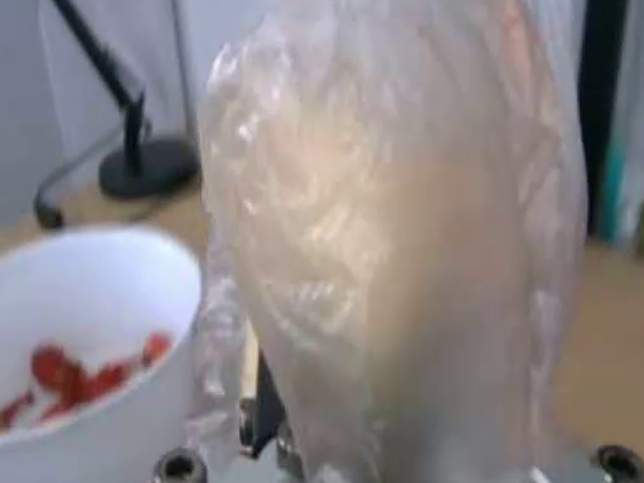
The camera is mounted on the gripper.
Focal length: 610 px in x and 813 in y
> Could you estimate how far the spot at pixel (86, 106) is from the camera (millimetres)? Answer in JSON.
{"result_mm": 1230}
> Relative to the camera, is the spot at pixel (183, 49) nearer than the spot at pixel (190, 183)? Answer in JSON.
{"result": false}
> Depth estimate for the spot at pixel (146, 416), please. [millimetres] Answer in JSON.
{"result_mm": 418}
> What is the depth value of the spot at pixel (73, 174) (millimetres)? Answer in JSON.
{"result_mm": 1295}
